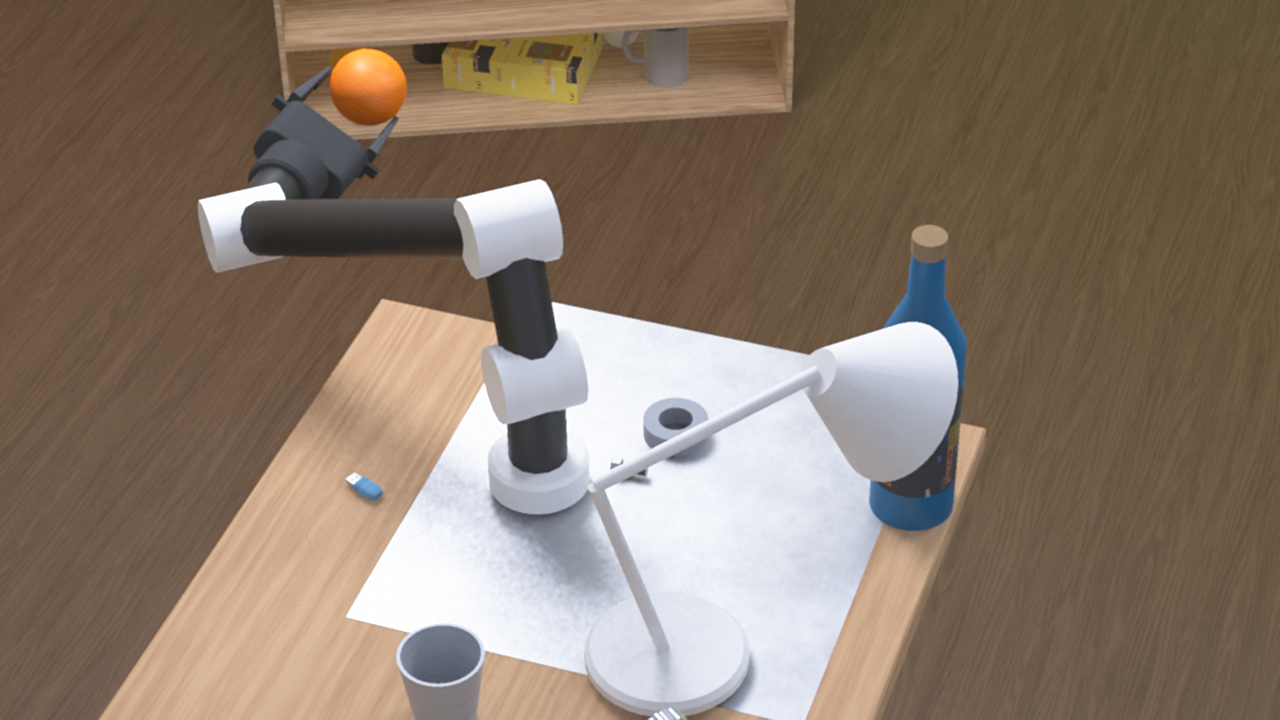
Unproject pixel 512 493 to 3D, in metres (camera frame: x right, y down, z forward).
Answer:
(-0.114, 0.119, 2.472)

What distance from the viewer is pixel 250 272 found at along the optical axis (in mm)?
4083

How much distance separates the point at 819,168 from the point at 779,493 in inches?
71.63

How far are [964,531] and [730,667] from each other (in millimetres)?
1373

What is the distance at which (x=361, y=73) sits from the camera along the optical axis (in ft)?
9.236

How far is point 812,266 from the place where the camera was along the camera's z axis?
4.079 meters

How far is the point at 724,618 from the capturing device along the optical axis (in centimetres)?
235.7

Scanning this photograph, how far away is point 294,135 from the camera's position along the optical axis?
2.723 metres

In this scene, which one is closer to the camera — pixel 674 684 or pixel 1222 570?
pixel 674 684

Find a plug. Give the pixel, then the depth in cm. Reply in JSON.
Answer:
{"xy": [365, 487], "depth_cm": 250.2}

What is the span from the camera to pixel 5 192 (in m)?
4.244

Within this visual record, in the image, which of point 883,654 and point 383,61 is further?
point 383,61

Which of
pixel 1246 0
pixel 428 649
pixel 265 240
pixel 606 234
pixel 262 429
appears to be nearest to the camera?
pixel 428 649

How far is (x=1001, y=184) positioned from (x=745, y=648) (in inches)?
79.56

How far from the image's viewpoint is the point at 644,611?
2.289m

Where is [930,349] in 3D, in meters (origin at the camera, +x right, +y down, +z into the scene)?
(0.233, -0.008, 2.222)

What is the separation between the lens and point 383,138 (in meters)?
2.801

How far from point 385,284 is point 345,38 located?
1.407 feet
